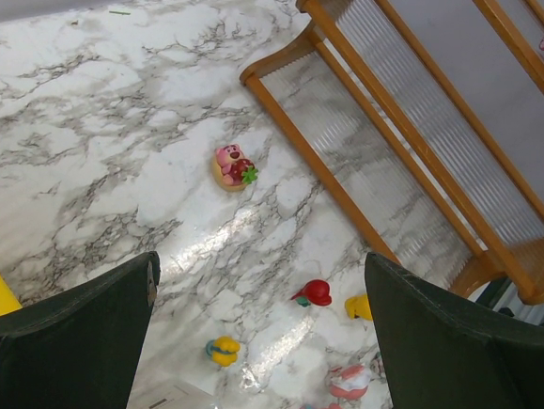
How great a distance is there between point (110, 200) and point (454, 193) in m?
0.428

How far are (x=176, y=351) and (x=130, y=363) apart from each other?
13.10 inches

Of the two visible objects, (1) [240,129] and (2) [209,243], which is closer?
(2) [209,243]

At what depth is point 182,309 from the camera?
441 millimetres

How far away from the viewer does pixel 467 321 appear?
0.251ft

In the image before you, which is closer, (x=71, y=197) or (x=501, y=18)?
(x=501, y=18)

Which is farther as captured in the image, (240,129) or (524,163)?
(524,163)

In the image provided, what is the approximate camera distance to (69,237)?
418 millimetres

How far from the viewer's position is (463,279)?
60.4 centimetres

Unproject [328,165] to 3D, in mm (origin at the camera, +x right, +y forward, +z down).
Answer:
(91, 598, -64)

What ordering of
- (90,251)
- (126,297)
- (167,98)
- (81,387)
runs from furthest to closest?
(167,98)
(90,251)
(126,297)
(81,387)

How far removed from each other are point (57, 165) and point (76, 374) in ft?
1.363

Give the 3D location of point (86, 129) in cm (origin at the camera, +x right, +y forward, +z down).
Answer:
(-23.3, 46.5, -9.4)

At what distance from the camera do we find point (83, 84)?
48.2 centimetres

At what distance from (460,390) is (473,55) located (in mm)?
775

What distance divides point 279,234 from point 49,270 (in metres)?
0.285

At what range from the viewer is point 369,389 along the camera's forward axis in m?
0.503

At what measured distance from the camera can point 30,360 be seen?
72mm

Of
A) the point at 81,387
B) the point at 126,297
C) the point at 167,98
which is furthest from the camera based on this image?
the point at 167,98

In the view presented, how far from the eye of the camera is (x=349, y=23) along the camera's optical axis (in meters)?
0.607

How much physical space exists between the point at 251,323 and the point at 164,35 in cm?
43.7

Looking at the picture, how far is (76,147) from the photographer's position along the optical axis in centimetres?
45.3

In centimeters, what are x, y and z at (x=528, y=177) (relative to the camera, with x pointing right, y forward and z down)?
(50.3, 71.0, -5.3)
